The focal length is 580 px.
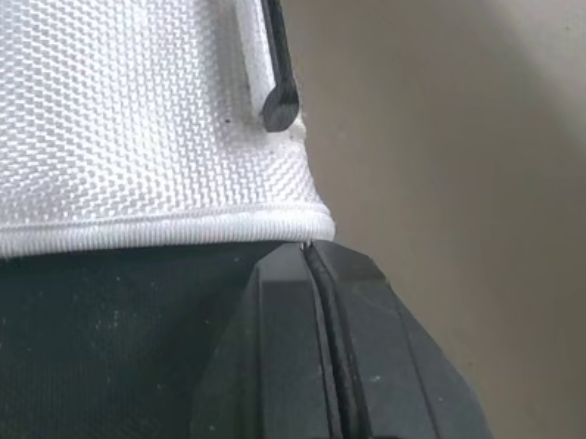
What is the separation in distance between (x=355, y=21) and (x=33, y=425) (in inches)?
5.48

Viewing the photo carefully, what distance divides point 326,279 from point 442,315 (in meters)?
0.047

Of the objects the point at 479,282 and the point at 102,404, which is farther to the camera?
the point at 479,282

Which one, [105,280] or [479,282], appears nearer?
[105,280]

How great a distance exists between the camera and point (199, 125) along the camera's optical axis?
0.101 meters

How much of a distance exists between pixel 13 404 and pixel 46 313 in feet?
0.047

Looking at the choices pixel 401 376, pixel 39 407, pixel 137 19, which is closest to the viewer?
pixel 401 376

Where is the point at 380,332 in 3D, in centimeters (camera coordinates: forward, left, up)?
(6.8, -1.0, -1.3)

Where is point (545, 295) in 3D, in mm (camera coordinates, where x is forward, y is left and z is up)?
(123, -53, -16)

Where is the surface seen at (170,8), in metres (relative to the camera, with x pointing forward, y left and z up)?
(0.109, 0.023, 0.040)

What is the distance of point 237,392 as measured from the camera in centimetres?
6.2

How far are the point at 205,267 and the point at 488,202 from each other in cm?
7.4

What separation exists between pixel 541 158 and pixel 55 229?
115 millimetres

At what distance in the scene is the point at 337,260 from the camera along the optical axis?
88 mm

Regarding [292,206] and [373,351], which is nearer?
[373,351]

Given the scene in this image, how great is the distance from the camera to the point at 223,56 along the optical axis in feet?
0.357

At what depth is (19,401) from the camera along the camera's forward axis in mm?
84

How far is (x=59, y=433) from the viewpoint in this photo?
0.083m

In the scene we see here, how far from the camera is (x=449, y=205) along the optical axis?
0.443 feet

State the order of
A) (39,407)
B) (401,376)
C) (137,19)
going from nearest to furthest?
(401,376), (39,407), (137,19)

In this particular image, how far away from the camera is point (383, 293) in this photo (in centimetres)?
7.5

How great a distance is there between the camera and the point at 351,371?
6.3 centimetres

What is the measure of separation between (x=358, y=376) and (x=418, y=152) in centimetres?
9.1
